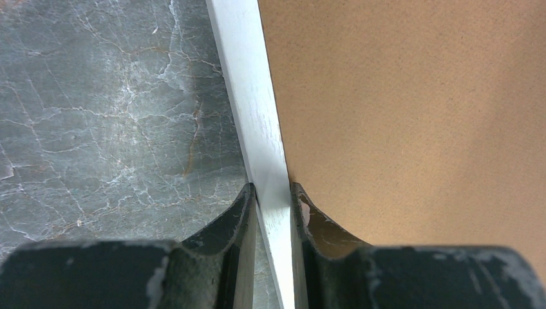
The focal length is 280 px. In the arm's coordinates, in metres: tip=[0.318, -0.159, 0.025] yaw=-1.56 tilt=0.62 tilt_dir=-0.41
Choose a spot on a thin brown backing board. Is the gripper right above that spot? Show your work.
Thin brown backing board: pixel (410, 77)
Going straight down, the gripper lands at: (271, 186)
Offset right in the image ≈ 0.081 m
Offset up in the image ≈ 0.056 m
Image right, in the arm's axes = (cos(yaw), sin(yaw)) = (cos(-1.56), sin(-1.56)) = (0.011, -1.000)
Image up, in the arm's axes = (-sin(yaw), cos(yaw)) = (1.000, 0.011)
Move = offset right × image right + offset up × image up = 0.081 × (0.011, -1.000) + 0.056 × (1.000, 0.011) = (0.057, -0.080) m
Goal = tip + move = (0.318, -0.159) + (0.057, -0.080) = (0.375, -0.239) m
Length of the move = √(0.057² + (-0.080)²) = 0.098 m
Lined up (within 0.02 m)? 0.098 ≥ 0.02, so no
